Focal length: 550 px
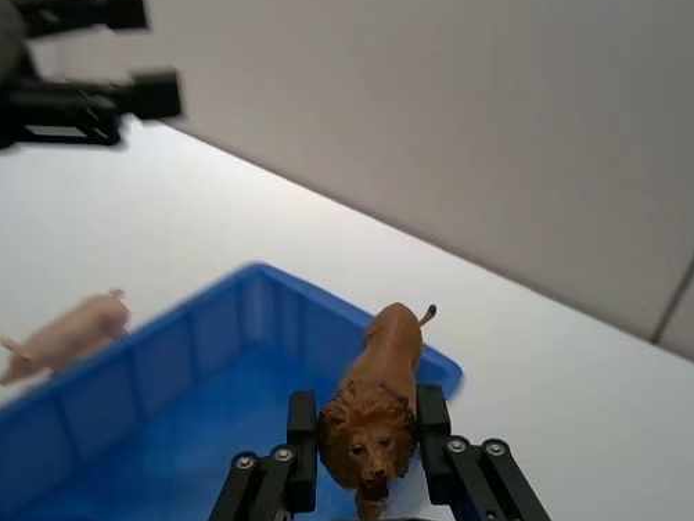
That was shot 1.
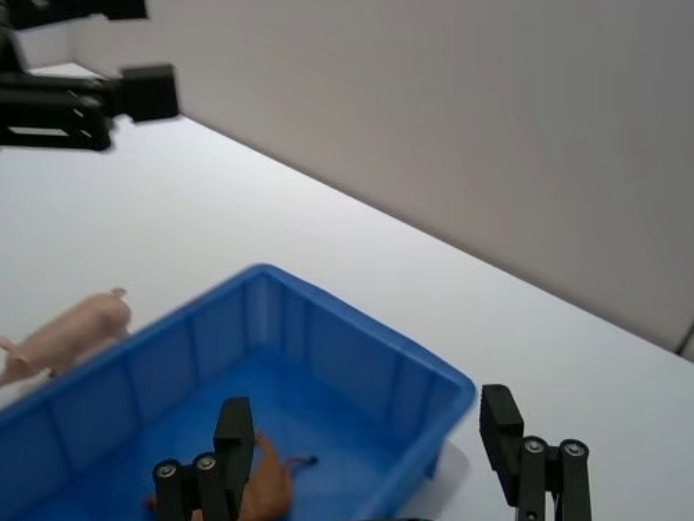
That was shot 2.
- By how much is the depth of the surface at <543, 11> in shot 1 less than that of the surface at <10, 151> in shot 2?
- 197 millimetres
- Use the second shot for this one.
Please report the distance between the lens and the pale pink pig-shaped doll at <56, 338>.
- Approx. 353 millimetres
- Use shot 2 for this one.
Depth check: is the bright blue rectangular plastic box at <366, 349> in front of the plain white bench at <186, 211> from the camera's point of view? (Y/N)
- Y
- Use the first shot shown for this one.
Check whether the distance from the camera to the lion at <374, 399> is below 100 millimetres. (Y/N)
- N
